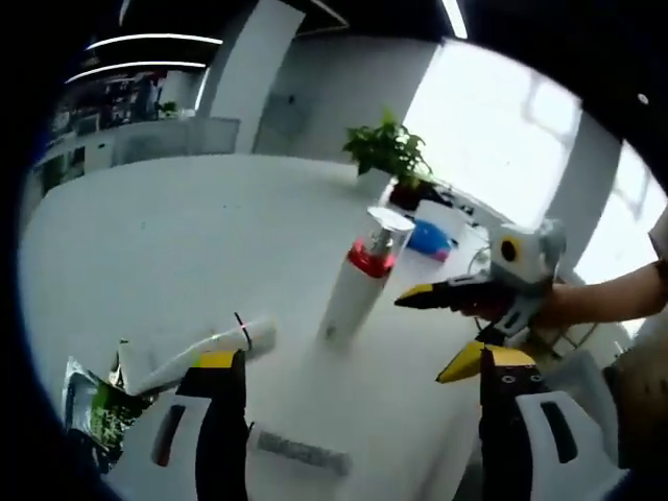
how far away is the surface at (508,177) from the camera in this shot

65.3 inches.

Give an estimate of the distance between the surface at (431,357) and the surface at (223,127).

74.9 inches.

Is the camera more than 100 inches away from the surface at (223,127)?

No.

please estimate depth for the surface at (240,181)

23.1 inches.

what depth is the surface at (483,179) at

71.0 inches.

